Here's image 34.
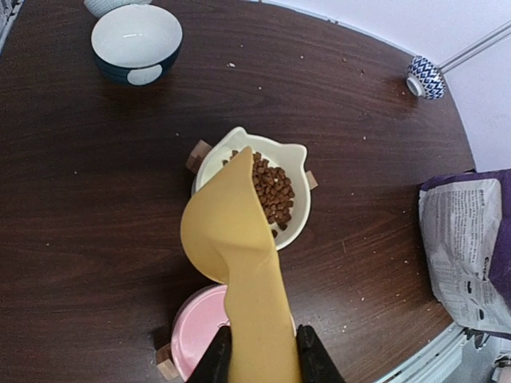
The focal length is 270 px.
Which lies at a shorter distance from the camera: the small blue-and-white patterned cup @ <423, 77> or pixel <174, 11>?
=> pixel <174, 11>
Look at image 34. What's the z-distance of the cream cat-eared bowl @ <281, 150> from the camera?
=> 29.9 cm
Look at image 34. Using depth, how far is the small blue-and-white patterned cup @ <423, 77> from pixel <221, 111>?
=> 46.1 cm
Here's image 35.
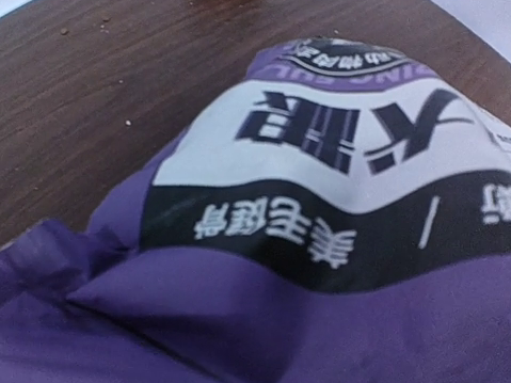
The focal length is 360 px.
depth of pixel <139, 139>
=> 29.2 cm
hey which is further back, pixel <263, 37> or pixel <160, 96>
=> pixel <263, 37>
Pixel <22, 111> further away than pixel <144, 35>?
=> no
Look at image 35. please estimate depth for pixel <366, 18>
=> 42.6 cm
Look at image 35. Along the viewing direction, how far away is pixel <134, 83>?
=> 32.1 cm
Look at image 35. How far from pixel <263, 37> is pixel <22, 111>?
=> 26.5 cm
